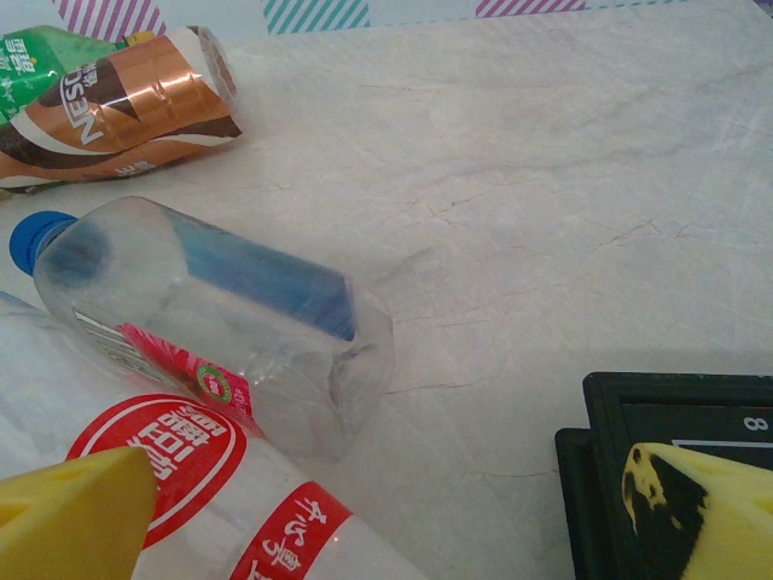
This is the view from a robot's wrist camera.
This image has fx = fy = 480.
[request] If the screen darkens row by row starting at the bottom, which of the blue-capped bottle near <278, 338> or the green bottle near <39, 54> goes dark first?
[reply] the blue-capped bottle
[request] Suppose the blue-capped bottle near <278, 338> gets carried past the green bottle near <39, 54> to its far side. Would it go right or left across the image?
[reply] left
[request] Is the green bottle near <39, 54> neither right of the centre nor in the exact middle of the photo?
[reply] yes
